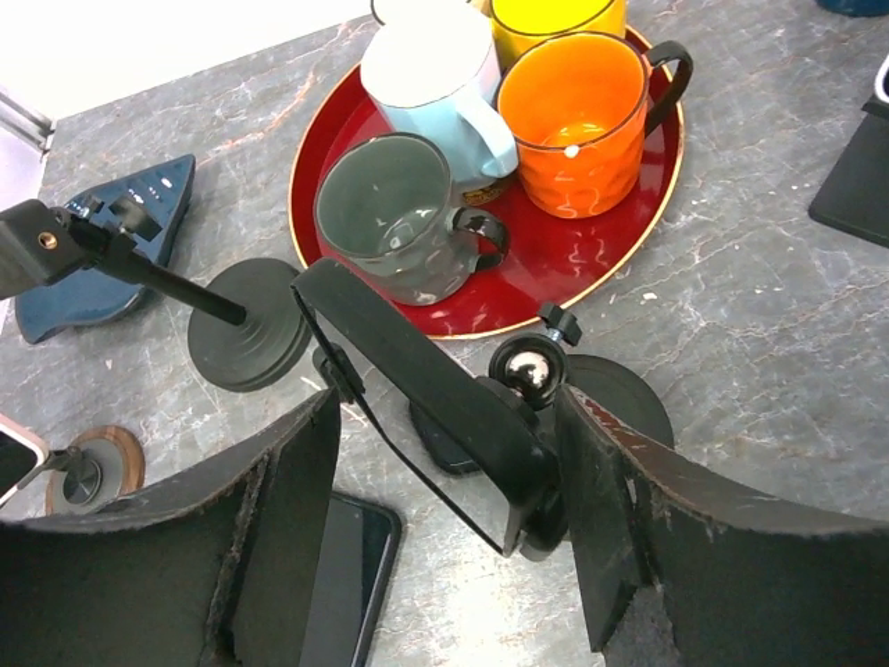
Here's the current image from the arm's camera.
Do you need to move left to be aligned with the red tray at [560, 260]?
no

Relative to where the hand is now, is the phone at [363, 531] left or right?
Left for the phone at [363, 531].

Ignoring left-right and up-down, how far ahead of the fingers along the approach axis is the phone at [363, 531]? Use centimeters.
It's 4.4 cm.

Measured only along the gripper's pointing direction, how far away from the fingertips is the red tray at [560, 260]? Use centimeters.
Approximately 20.0 cm.

